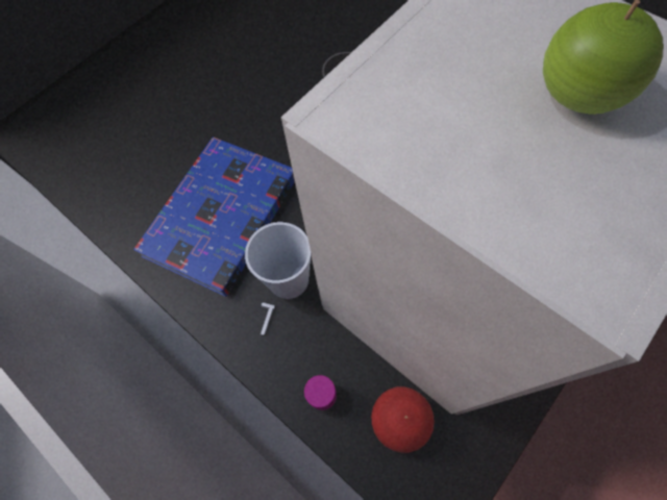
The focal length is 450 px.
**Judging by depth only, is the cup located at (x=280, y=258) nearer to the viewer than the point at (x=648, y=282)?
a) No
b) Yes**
a)

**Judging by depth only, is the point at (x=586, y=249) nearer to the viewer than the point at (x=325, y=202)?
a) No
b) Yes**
b)

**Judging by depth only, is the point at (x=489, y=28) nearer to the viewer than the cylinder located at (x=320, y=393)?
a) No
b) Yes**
b)

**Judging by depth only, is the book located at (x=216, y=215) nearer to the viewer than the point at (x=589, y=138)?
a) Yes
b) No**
b)

